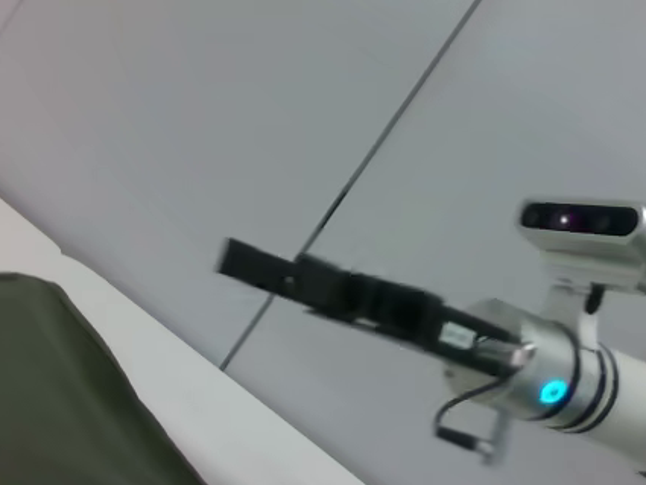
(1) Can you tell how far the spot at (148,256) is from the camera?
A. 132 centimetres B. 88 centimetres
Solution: B
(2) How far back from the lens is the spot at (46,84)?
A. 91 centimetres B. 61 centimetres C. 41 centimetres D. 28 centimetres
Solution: A
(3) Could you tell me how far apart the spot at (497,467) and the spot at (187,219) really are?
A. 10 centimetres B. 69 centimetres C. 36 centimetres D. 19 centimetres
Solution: C
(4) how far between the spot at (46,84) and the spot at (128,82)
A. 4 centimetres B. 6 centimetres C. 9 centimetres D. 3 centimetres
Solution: C
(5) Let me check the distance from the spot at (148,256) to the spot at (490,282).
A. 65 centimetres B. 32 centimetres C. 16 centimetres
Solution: B
